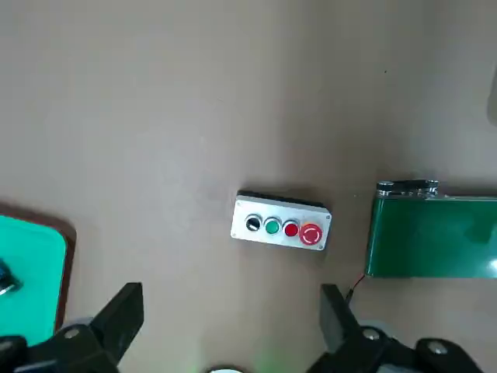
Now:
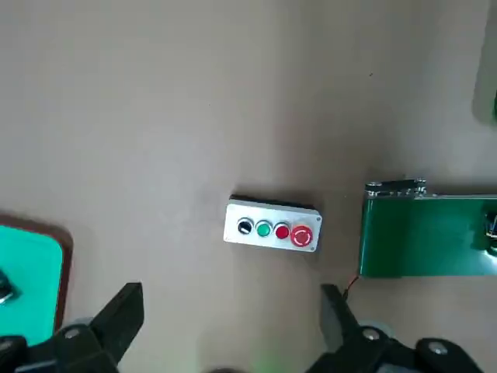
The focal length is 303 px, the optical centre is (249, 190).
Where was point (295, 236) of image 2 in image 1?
[304, 234]
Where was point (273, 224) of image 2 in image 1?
[282, 221]
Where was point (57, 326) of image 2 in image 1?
[58, 320]
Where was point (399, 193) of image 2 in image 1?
[411, 194]
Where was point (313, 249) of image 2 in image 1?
[321, 248]
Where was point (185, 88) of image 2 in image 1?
[195, 80]
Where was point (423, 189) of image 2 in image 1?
[434, 190]
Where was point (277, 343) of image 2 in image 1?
[281, 341]
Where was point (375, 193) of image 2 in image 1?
[386, 192]
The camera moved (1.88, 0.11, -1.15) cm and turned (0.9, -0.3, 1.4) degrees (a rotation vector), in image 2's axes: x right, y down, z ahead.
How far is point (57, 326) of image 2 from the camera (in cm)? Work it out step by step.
Same point in image 1: (58, 320)
Lens distortion: small
With the camera's turn undone = (58, 320) rotated by (-0.9, 0.3, -1.4) degrees = (62, 330)
Disparity in x = 62 - 57 = 5 px, too small to triangulate
Depth by eye: about 64.5 cm
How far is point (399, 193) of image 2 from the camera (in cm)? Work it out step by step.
Same point in image 1: (411, 194)
Lens distortion: small
With the camera's turn undone = (411, 194) rotated by (-0.9, 0.3, -1.4) degrees = (413, 195)
Disparity in x = 413 - 399 = 14 px
Pixels from centre = 413 - 249 = 164 px
Depth = (focal length * move right - pixels from centre * move ahead) / disparity = (303 * 1.88 - 164 * (-1.15)) / 14 = (569.64 - (-188.6)) / 14 = 758.24 / 14 = 54.2 cm
